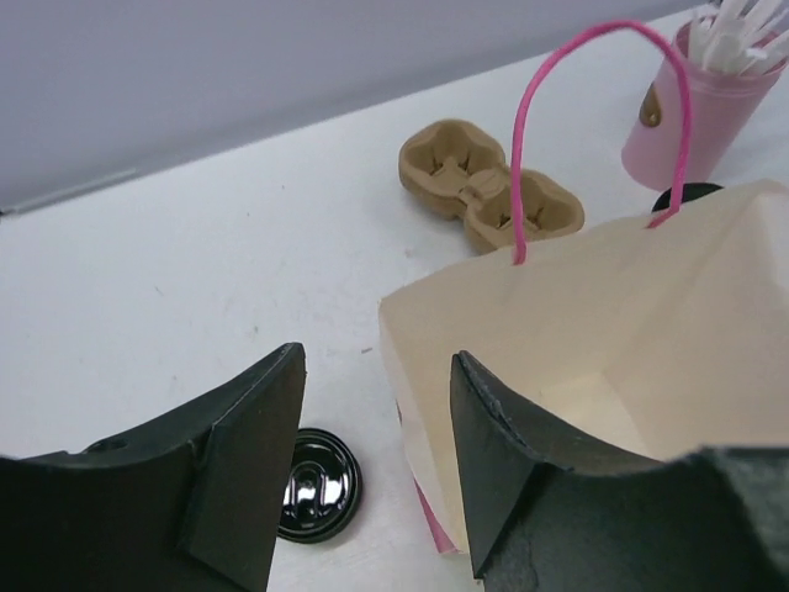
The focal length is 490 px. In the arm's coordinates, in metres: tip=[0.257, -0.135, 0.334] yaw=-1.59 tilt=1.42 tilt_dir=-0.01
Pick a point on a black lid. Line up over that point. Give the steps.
Black lid: pixel (324, 486)
Spot straight below the gripper: (408, 505)
Gap right in the picture: about -0.068 m
Gap up in the picture: about 0.010 m
Picture right, in the arm's axes = (cos(yaw), sin(yaw)) = (cos(-1.59), sin(-1.59)) = (-0.019, -1.000)
Picture up, in the arm's axes = (-sin(yaw), cos(yaw)) = (1.000, -0.019)
Move = gap right * picture right + gap up * picture up = -0.068 * (-0.019, -1.000) + 0.010 * (1.000, -0.019) = (0.011, 0.068) m
New position = tip + move = (0.257, -0.135) + (0.011, 0.068) = (0.268, -0.067) m
Length of the move = sqrt(0.011^2 + 0.068^2) = 0.069 m
Lined up already (within 0.02 m)? 0.069 >= 0.02, so no
